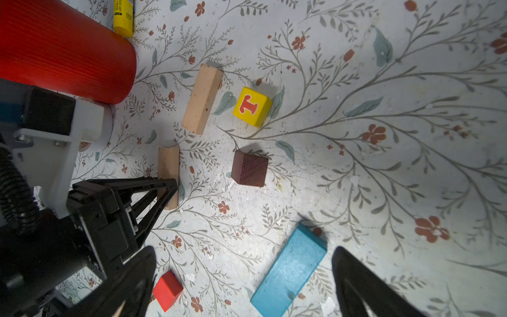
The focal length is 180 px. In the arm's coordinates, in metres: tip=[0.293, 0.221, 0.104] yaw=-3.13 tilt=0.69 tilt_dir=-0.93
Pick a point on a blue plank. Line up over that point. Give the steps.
Blue plank: pixel (305, 249)
Where the gripper would land: (283, 215)
Offset right in the image ≈ 0.022 m
Offset up in the image ≈ -0.022 m
Image right, in the arm's axes = (cos(yaw), sin(yaw)) = (cos(-3.13), sin(-3.13)) = (-1.000, -0.012)
Image up, in the arm's axes = (-sin(yaw), cos(yaw)) = (0.012, -1.000)
Move = offset right × image right + offset up × image up = 0.022 × (-1.000, -0.012) + (-0.022) × (0.012, -1.000) = (-0.022, 0.022) m
New position = tip + move = (0.293, 0.221) + (-0.022, 0.022) = (0.271, 0.243) m
Length of the move = √((-0.022)² + 0.022²) = 0.031 m
Lined up before the move (within 0.02 m)? 0.031 ≥ 0.02, so no
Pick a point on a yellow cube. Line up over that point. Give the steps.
Yellow cube: pixel (252, 107)
Where the gripper would land: (283, 215)
Offset right in the image ≈ -0.023 m
Offset up in the image ≈ 0.100 m
Image right, in the arm's axes = (cos(yaw), sin(yaw)) = (cos(-3.13), sin(-3.13)) = (-1.000, -0.012)
Image up, in the arm's axes = (-sin(yaw), cos(yaw)) = (0.012, -1.000)
Move = offset right × image right + offset up × image up = -0.023 × (-1.000, -0.012) + 0.100 × (0.012, -1.000) = (0.024, -0.100) m
New position = tip + move = (0.293, 0.221) + (0.024, -0.100) = (0.317, 0.121) m
Length of the move = √(0.024² + (-0.100)²) = 0.103 m
Lined up before the move (within 0.02 m)? 0.103 ≥ 0.02, so no
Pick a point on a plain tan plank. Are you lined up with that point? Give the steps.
Plain tan plank: pixel (210, 75)
Where the gripper would land: (283, 215)
Offset right in the image ≈ -0.076 m
Offset up in the image ≈ 0.144 m
Image right, in the arm's axes = (cos(yaw), sin(yaw)) = (cos(-3.13), sin(-3.13)) = (-1.000, -0.012)
Image up, in the arm's axes = (-sin(yaw), cos(yaw)) = (0.012, -1.000)
Move = offset right × image right + offset up × image up = -0.076 × (-1.000, -0.012) + 0.144 × (0.012, -1.000) = (0.078, -0.143) m
New position = tip + move = (0.293, 0.221) + (0.078, -0.143) = (0.371, 0.078) m
Length of the move = √(0.078² + (-0.143)²) = 0.163 m
Lined up (within 0.02 m)? 0.163 ≥ 0.02, so no
